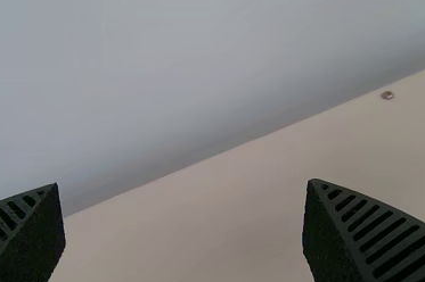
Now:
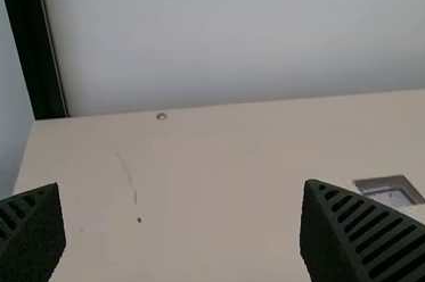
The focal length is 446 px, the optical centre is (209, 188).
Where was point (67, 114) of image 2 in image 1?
out of view
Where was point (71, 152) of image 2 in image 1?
out of view
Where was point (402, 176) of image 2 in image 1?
hidden
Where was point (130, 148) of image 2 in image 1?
out of view
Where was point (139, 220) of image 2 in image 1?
out of view
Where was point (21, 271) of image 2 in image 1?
on the gripper
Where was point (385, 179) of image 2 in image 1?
hidden
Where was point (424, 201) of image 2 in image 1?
out of view
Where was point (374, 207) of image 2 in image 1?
on the gripper
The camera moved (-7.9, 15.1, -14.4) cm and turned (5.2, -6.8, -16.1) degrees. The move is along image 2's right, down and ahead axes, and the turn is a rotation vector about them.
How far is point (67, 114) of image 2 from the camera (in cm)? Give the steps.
Same point in image 1: out of view, so can't triangulate
Depth by eye ≈ 61.4 cm
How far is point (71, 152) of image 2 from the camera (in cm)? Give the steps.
Same point in image 1: out of view, so can't triangulate
Depth by eye ≈ 52.6 cm
